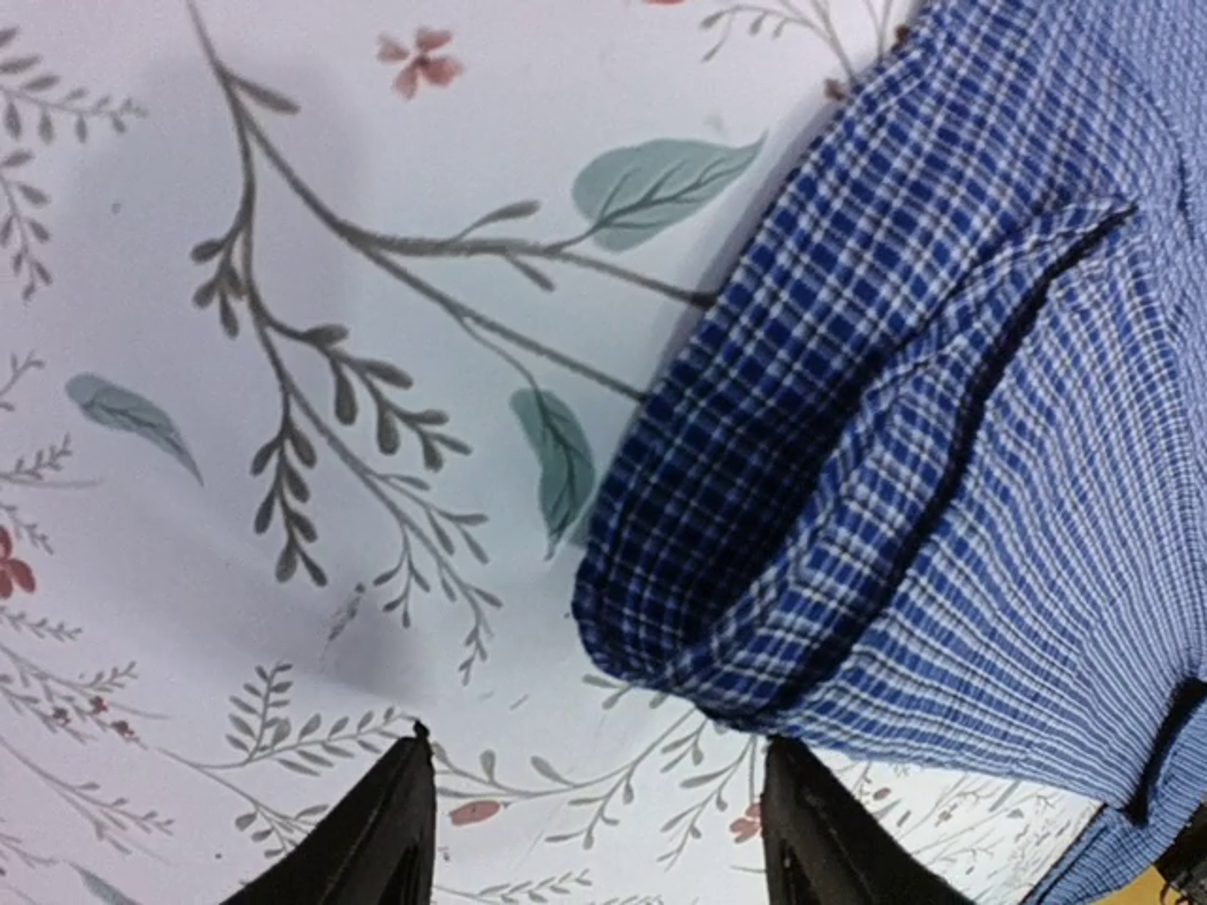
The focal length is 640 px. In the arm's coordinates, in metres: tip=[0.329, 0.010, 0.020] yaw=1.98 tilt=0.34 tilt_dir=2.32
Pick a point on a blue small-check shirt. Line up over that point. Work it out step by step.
Blue small-check shirt: at (898, 526)
Where the gripper would land: (563, 689)
Gap right in the image: about 0.049 m
Gap up in the image: about 0.037 m
Image right, in the arm's axes = (cos(yaw), sin(yaw)) = (cos(1.98), sin(1.98)) = (-0.398, 0.917)
Image up, in the arm's axes = (-sin(yaw), cos(yaw)) = (-0.917, -0.398)
Move = gap right * image right + gap up * image up = 0.049 * (-0.398, 0.917) + 0.037 * (-0.917, -0.398) = (-0.053, 0.030) m
Goal = tip + move = (0.329, 0.010) + (-0.053, 0.030) = (0.276, 0.040) m
Distance to move = sqrt((-0.053)^2 + 0.030^2) = 0.061 m
Lined up already (within 0.02 m)? 0.061 >= 0.02, so no
